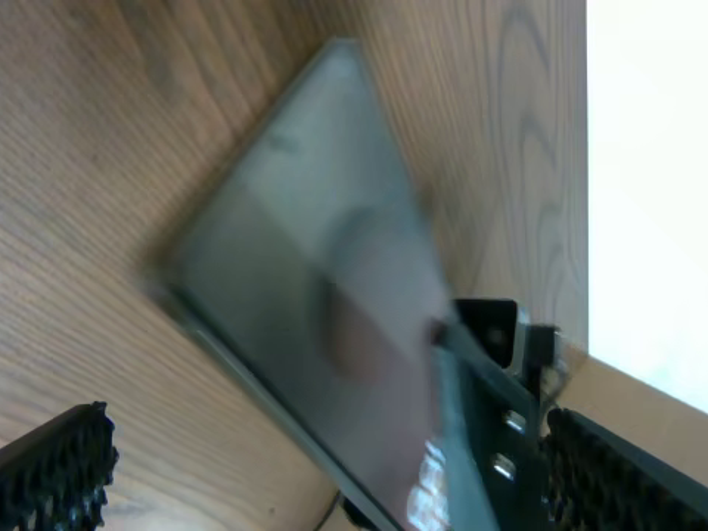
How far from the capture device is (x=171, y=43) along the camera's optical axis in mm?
203

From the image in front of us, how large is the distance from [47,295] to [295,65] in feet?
0.54

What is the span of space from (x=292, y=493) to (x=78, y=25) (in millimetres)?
387

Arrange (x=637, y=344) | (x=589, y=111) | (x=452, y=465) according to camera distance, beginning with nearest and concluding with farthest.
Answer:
1. (x=452, y=465)
2. (x=589, y=111)
3. (x=637, y=344)

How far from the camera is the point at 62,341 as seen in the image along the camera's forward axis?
224 millimetres

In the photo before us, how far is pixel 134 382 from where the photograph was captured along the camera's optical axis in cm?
26.2

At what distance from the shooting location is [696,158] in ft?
1.57

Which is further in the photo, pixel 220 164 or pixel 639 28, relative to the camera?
pixel 639 28

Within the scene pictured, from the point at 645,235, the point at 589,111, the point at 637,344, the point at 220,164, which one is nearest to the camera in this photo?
the point at 220,164

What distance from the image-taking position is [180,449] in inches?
12.08

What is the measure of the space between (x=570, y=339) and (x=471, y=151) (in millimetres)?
578

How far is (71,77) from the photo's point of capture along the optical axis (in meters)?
0.18

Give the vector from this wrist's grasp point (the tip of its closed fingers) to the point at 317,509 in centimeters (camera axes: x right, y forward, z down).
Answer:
(-3.2, 37.1, 20.6)

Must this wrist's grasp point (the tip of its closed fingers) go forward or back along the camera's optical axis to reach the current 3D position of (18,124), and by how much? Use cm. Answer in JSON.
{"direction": "forward", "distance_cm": 8.2}

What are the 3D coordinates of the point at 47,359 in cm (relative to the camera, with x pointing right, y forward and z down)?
(-14.6, 22.2, 4.5)

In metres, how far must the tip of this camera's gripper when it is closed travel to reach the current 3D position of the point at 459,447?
0.08

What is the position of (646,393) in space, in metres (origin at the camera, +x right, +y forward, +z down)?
(0.551, 0.912, 0.241)

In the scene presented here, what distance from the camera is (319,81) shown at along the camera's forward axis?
0.26 meters

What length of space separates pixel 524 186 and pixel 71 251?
0.41 meters

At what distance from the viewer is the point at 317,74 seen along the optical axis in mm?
259

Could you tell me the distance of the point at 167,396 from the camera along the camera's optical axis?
281 millimetres

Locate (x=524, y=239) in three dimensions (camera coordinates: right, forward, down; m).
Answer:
(0.188, 0.536, -0.028)

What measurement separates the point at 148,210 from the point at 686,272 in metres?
0.65

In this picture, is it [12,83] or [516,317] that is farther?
[516,317]

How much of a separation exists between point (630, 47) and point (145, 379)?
479mm

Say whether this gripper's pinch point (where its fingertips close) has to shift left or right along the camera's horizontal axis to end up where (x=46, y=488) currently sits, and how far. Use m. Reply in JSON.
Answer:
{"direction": "left", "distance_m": 0.046}

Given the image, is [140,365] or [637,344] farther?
[637,344]
